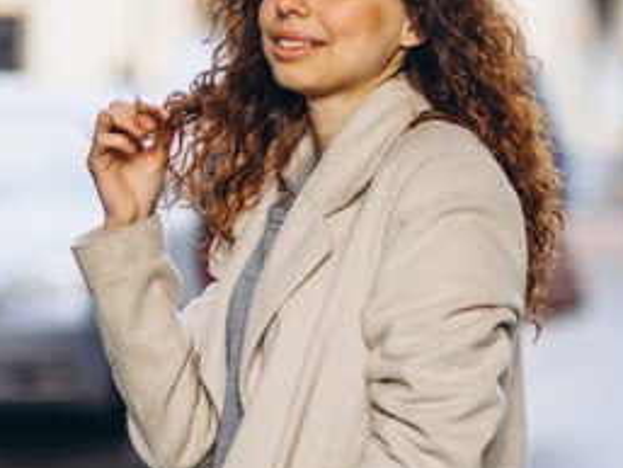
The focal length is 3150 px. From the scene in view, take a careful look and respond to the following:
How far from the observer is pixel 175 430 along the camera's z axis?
3948 mm

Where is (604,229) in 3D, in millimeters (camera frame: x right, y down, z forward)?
(3220, -53, 34669)

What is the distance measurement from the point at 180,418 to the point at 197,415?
1.1 inches

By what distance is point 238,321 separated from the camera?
3.92 m

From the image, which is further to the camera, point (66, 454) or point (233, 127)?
point (66, 454)

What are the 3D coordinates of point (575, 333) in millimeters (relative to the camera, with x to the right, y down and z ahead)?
(1708, 643, 20395)

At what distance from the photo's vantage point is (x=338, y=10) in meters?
3.88

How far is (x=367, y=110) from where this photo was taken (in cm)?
389

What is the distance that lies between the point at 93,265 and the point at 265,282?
28cm

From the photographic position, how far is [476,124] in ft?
12.8

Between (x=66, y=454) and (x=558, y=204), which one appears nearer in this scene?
(x=558, y=204)

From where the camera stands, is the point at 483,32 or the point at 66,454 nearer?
the point at 483,32

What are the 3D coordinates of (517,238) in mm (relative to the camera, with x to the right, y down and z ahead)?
(246, 6, 3773)

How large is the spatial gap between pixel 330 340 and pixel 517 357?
9.8 inches

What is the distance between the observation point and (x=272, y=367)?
148 inches

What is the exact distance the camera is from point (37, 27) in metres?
42.0

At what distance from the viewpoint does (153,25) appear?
41554mm

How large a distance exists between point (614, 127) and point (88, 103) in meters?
26.7

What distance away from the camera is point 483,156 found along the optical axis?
3819 mm

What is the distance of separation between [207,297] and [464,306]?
48cm

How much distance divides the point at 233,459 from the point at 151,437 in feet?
0.76
